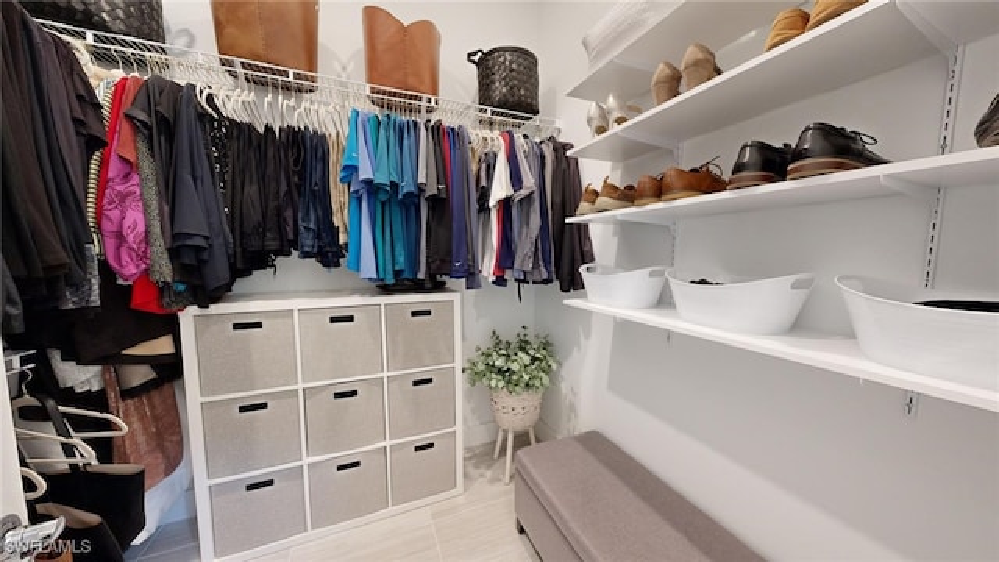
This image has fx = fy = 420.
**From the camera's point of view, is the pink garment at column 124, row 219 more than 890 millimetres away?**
Yes

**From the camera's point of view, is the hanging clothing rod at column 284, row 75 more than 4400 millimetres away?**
No

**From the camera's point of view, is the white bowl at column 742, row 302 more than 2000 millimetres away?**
No

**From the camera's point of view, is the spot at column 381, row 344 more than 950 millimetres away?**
Yes

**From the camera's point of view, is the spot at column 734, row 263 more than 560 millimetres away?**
Yes

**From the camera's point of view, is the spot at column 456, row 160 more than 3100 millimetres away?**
No

